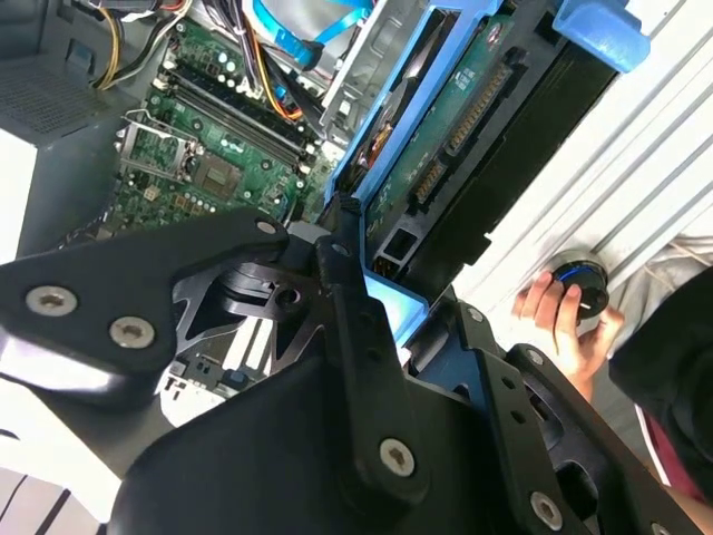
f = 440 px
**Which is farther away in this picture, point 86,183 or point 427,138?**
point 86,183

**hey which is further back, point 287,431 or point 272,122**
point 272,122

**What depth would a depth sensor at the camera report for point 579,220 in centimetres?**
47.1

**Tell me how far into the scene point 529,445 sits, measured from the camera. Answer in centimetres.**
7.9

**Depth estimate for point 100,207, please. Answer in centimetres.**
47.3

